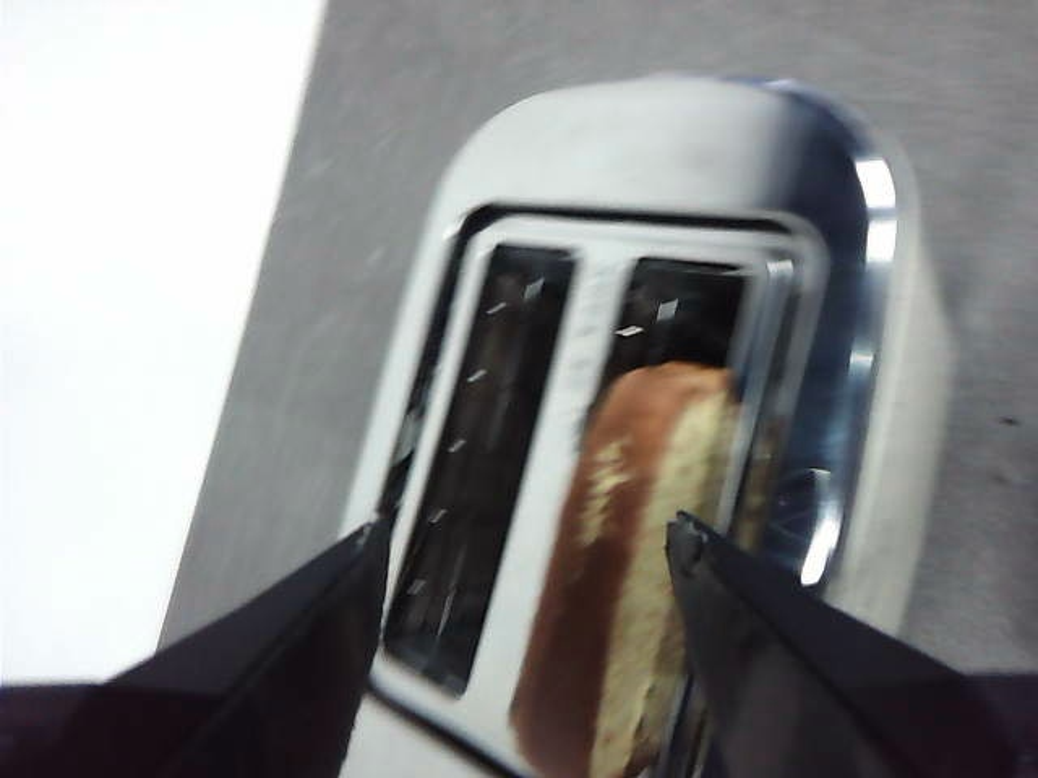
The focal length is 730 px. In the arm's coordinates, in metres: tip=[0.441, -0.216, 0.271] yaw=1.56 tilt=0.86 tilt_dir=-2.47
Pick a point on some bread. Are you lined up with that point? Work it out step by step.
Bread: pixel (641, 553)
Spot straight below the gripper: (589, 544)
Gap right in the picture ~ 0.007 m
Gap up in the picture ~ -0.002 m
Picture right, in the arm's axes = (cos(yaw), sin(yaw)) = (cos(1.56), sin(1.56)) = (0.011, 1.000)
Picture up, in the arm's axes = (-sin(yaw), cos(yaw)) = (-1.000, 0.011)
Move = gap right * picture right + gap up * picture up = 0.007 * (0.011, 1.000) + (-0.002) * (-1.000, 0.011) = (0.002, 0.007) m
Goal = tip + move = (0.441, -0.216) + (0.002, 0.007) = (0.443, -0.209) m
Distance to move = sqrt(0.002**2 + 0.007**2) = 0.007 m
Lined up (within 0.02 m)? 0.007 < 0.02, so yes
